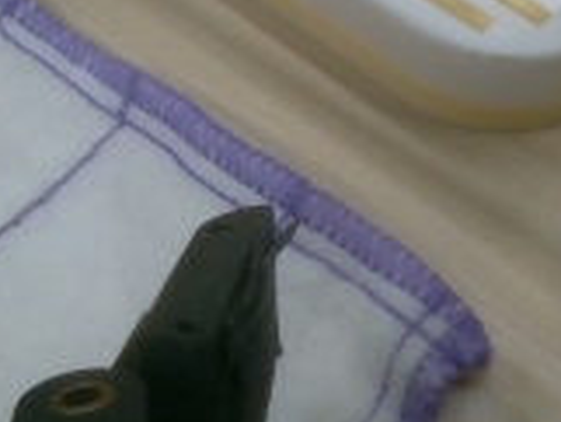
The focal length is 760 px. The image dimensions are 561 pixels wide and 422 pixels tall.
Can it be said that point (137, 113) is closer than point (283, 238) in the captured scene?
No

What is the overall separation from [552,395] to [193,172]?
0.082 meters

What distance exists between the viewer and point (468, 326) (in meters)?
0.137

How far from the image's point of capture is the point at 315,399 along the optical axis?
0.135m

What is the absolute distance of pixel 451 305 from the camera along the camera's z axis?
0.456 ft

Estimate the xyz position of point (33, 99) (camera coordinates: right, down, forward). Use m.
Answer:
(-0.053, -0.024, 0.172)

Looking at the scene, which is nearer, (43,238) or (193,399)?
(193,399)

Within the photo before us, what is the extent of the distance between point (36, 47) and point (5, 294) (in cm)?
6.0

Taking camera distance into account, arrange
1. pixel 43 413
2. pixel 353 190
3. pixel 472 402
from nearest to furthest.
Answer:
pixel 43 413
pixel 472 402
pixel 353 190

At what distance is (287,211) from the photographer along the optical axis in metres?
0.152

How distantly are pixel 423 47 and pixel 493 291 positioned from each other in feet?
0.156

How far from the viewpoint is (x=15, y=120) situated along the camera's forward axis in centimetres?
17.0

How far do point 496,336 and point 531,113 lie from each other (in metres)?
0.045

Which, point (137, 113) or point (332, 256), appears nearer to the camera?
point (332, 256)

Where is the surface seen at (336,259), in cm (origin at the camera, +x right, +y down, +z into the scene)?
(1.1, 0.9, 14.6)

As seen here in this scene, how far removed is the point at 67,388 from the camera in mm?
69

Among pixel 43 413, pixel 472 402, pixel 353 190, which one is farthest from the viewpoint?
pixel 353 190

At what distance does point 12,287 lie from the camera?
152mm

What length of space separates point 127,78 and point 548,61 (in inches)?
3.56

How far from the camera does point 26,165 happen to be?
16.4cm

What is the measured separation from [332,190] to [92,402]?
0.299 feet

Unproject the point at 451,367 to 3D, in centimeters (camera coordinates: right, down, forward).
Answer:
(3.1, 2.8, 13.4)

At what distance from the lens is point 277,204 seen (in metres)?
0.153
